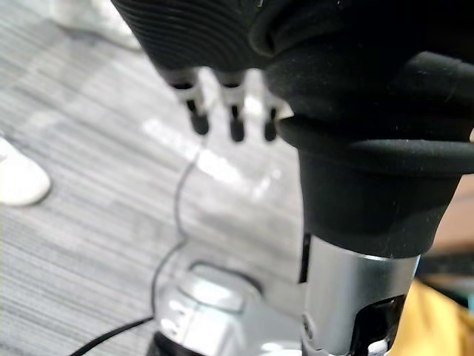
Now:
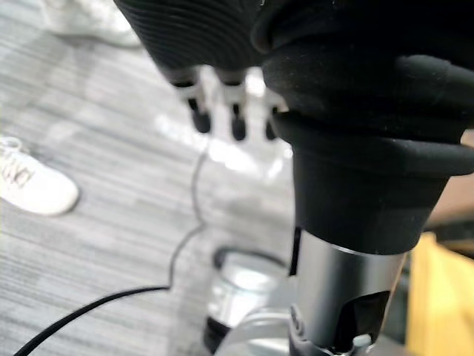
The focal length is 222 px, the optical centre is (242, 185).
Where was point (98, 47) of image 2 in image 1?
[100, 44]
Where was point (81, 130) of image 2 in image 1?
[67, 122]
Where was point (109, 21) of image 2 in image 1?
[116, 22]
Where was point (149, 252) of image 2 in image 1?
[119, 259]
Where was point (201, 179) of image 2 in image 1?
[186, 187]
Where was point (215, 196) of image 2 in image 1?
[199, 206]
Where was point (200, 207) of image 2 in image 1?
[181, 216]
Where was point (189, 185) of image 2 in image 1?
[173, 193]
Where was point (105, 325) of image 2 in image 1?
[54, 338]
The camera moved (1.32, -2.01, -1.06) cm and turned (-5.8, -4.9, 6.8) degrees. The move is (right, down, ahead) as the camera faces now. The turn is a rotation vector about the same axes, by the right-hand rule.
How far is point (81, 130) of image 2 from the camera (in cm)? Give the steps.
In image 1: (67, 122)
Lens distortion: small
With the camera's turn undone = (67, 122) rotated by (5.8, 4.9, -6.8) degrees = (84, 121)
Disparity in y = 121 - 130 = -9 px, too small to triangulate
Depth by eye ≈ 55.1 cm
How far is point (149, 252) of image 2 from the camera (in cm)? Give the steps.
In image 1: (119, 259)
Lens distortion: small
With the camera's turn undone = (119, 259) rotated by (5.8, 4.9, -6.8) degrees = (153, 244)
Disparity in y = 244 - 252 = -8 px, too small to triangulate
Depth by eye ≈ 50.1 cm
